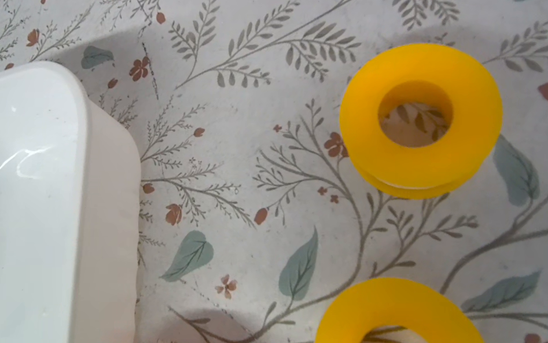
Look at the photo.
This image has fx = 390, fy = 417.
camera range to the spot at pixel <52, 0>: 30.6 cm.
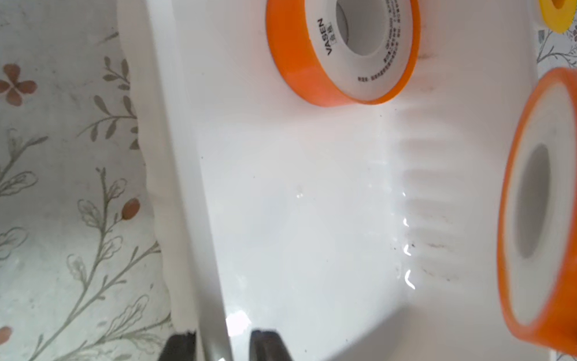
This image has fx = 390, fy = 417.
camera range to the spot at pixel <239, 104>: 15.6 cm.
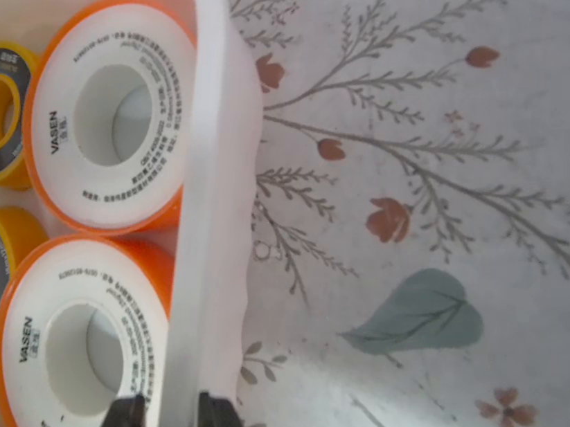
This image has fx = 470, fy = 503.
camera range to the spot at pixel <294, 301>: 14.9 cm.
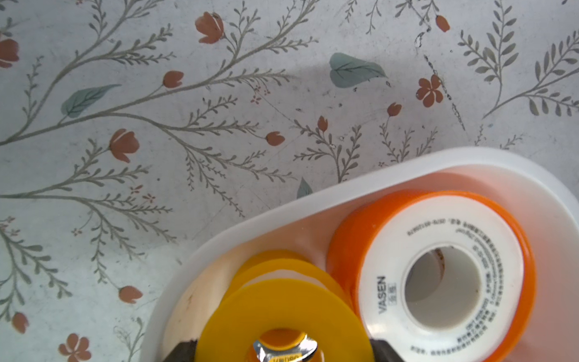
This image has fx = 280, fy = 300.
camera range to the spot at pixel <324, 119>: 15.7 cm.
